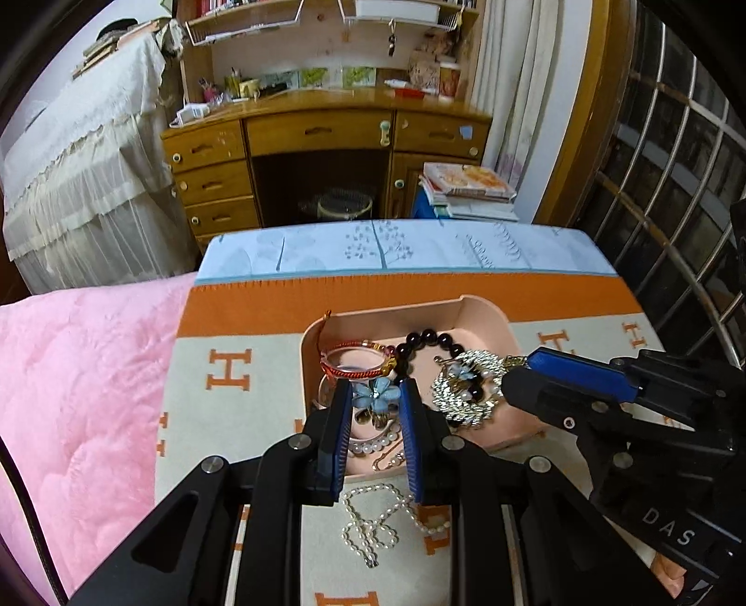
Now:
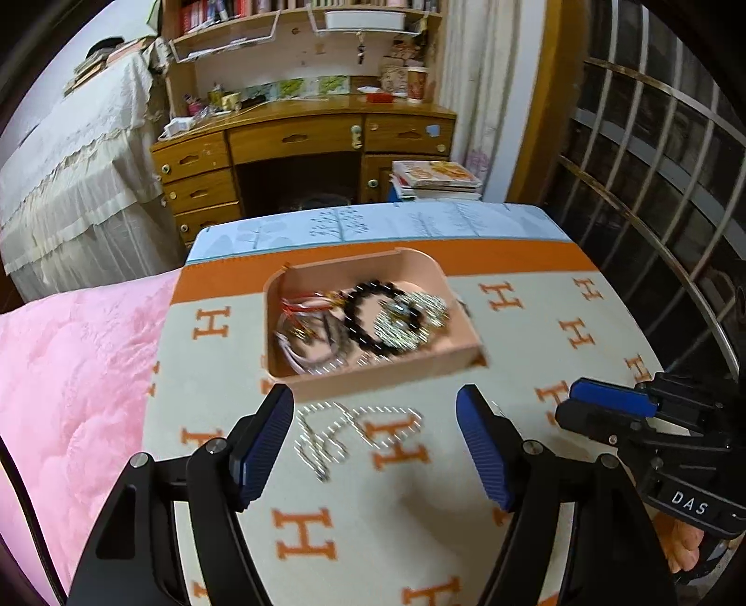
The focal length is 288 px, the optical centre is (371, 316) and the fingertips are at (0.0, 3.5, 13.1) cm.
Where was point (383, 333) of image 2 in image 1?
[443, 403]
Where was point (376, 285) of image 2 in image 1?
[430, 335]
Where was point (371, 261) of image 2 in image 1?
[428, 309]
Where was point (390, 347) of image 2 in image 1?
[450, 420]
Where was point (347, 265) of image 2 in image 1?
[400, 313]
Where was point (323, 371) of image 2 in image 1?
[372, 448]
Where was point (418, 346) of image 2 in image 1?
[482, 420]
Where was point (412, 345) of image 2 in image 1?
[476, 419]
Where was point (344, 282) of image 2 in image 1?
[393, 330]
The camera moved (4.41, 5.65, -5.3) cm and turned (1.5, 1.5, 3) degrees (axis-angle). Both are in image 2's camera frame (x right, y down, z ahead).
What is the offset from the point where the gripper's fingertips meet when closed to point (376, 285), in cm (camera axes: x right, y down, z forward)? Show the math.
Same point in image 1: (430, 335)
Lens distortion: small
Without the rotation = (430, 335) rotated by (-1.5, -1.5, -3) degrees = (423, 340)
Shift in y = 340 - 285 = 55 px
Pixels from centre = 340 - 316 = 24 px
Depth = (focal length * move down - pixels from centre * move ahead) / shift = (288 * 5.65 - 24 * (-5.3)) / 55 = (1627.2 - (-127.2)) / 55 = 1754.4 / 55 = 31.9 cm
Right of the camera = (x - centre x) * depth / focal length = (376 - 371) * 31.9 / 288 = 0.6 cm
Down from the camera = (y - centre y) * depth / focal length = (285 - 316) * 31.9 / 288 = -3.4 cm
From the fingertips = (right, down, depth) - fingertips = (0.6, -3.4, 31.9) - (0.0, 3.5, 13.1) = (0.6, -6.9, 18.8) cm
If I closed now, would that point be between the fingertips? no
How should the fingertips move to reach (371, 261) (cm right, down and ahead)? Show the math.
Same point in image 1: (428, 309)
Lens distortion: small
Without the rotation = (428, 309) rotated by (-1.5, -1.5, -3) degrees = (420, 314)
Shift in y = 314 - 261 = 53 px
Pixels from centre = 314 - 316 = -2 px
Depth = (focal length * move down - pixels from centre * move ahead) / shift = (288 * 5.65 - (-2) * (-5.3)) / 53 = (1627.2 - 10.6) / 53 = 1616.6 / 53 = 30.5 cm
Right of the camera = (x - centre x) * depth / focal length = (371 - 371) * 30.5 / 288 = 0.0 cm
Down from the camera = (y - centre y) * depth / focal length = (261 - 316) * 30.5 / 288 = -5.8 cm
From the fingertips = (right, down, depth) - fingertips = (0.0, -5.8, 30.5) - (0.0, 3.5, 13.1) = (0.0, -9.3, 17.4) cm
If I closed now, would that point be between the fingertips? no
